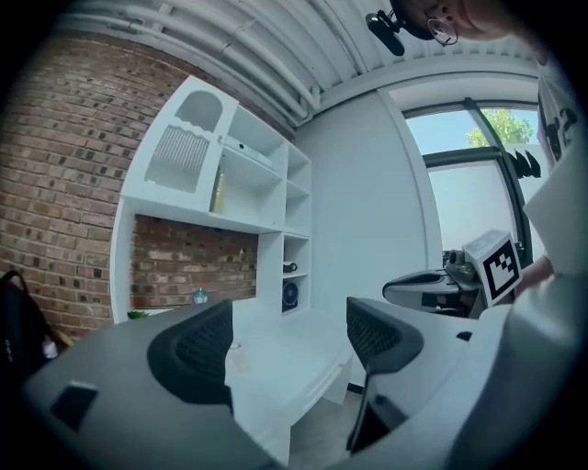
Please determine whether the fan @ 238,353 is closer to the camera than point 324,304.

yes

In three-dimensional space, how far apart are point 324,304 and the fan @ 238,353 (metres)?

0.67 meters

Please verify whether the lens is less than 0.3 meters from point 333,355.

no

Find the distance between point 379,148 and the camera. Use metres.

0.84 meters

